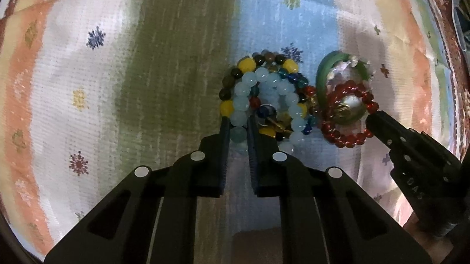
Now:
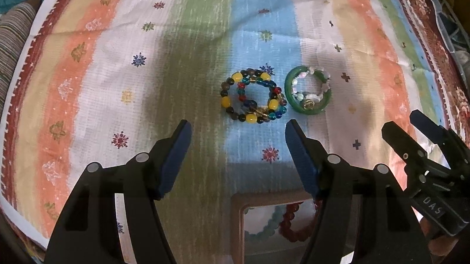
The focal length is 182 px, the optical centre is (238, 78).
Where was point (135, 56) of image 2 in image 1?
[91, 33]
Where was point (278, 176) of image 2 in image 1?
hidden
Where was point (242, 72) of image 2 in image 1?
[255, 56]
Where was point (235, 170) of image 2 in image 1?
[240, 208]
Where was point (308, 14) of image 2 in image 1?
out of view
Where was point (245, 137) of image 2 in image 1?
hidden
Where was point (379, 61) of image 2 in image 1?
[413, 52]
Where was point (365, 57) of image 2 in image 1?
[402, 45]
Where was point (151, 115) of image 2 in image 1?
[111, 131]
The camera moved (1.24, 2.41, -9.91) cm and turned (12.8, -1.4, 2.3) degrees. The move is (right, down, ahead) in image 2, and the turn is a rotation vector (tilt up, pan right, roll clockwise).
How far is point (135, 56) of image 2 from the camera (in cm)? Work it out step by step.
Same point in image 1: (91, 33)
Lens distortion: too large to triangulate
Depth ≈ 23.4 cm
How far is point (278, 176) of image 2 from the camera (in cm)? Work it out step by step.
Same point in image 1: hidden, so can't triangulate
Depth ≈ 19.7 cm
